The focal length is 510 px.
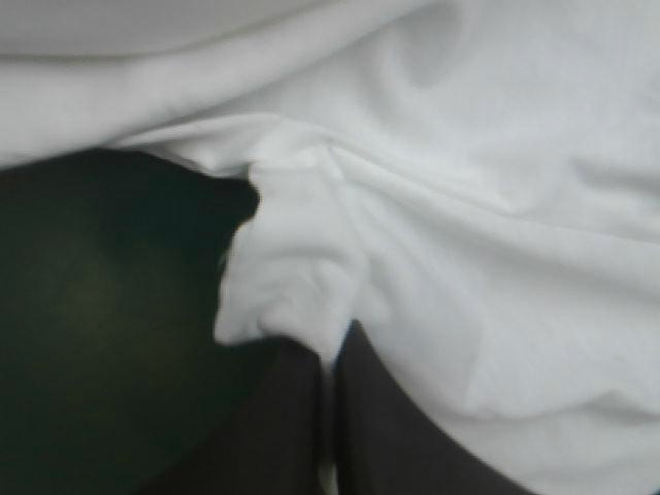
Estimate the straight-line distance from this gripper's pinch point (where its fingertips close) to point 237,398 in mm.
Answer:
47

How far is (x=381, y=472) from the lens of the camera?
0.062 metres

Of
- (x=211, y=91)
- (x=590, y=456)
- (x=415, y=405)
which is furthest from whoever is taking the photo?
(x=590, y=456)

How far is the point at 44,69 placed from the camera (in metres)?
0.118

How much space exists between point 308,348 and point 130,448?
0.085 meters

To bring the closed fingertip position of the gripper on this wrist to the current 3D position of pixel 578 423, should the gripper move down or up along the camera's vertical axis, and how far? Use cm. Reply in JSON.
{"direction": "down", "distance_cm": 3.0}

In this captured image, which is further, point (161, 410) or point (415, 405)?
point (161, 410)

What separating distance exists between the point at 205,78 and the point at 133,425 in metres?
0.102

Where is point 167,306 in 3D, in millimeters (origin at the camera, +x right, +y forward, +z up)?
(-45, 144, -24)

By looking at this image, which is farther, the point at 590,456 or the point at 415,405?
the point at 590,456

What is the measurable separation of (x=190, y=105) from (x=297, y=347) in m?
0.062

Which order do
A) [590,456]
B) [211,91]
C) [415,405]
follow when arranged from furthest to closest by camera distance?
1. [590,456]
2. [211,91]
3. [415,405]

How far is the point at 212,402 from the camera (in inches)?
5.96

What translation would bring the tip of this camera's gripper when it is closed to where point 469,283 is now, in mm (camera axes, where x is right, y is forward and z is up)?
(39, 26, 14)

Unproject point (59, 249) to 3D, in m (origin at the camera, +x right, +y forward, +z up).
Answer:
(-0.071, 0.138, -0.007)

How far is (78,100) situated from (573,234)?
0.442 feet

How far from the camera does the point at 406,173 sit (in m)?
0.139

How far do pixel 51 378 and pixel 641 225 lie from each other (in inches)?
6.96

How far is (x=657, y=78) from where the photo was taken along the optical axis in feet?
0.484

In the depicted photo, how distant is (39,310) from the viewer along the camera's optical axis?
141 millimetres

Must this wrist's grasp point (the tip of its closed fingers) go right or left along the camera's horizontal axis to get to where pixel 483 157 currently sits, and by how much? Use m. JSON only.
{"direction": "right", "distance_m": 0.042}

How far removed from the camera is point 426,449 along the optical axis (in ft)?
0.224

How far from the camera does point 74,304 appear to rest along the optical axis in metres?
0.142

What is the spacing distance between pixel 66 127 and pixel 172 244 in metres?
0.040

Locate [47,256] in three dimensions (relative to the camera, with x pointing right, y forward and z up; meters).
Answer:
(-0.074, 0.138, -0.009)

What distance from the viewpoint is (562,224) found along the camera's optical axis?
0.486ft
